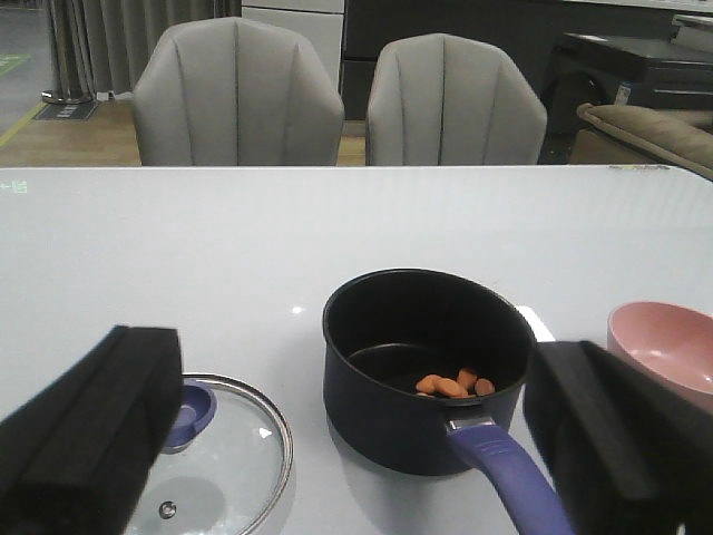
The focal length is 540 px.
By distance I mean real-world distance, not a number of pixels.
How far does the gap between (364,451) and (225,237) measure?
14.90 inches

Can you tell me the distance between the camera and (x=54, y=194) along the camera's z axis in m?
0.776

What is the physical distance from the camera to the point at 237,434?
0.439m

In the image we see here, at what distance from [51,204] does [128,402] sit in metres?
0.772

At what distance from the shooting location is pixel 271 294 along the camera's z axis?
0.606m

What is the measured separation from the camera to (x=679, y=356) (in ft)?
1.753

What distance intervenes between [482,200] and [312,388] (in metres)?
0.509

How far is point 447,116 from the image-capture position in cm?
144.6

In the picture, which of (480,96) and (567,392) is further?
(480,96)

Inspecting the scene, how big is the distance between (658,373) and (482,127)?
102.5 cm

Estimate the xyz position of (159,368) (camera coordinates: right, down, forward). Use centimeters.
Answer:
(-3.4, 2.1, 9.4)

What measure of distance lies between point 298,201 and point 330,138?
0.525 metres

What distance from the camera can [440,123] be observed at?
1.450 m

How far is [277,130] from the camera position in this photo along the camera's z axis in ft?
4.473

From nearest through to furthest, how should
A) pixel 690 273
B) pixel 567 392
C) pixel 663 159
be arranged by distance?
1. pixel 567 392
2. pixel 690 273
3. pixel 663 159

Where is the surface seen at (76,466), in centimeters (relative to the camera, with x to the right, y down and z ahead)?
(-3.6, 2.9, 7.1)

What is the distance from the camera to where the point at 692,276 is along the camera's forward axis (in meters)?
0.721

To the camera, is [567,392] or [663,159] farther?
[663,159]

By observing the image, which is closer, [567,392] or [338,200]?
[567,392]

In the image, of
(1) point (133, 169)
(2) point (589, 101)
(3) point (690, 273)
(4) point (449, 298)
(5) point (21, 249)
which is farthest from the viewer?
(2) point (589, 101)

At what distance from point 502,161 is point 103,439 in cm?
144.8

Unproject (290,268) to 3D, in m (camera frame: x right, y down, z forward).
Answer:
(-0.081, 0.030, 0.658)

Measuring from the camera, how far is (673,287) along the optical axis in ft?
2.276
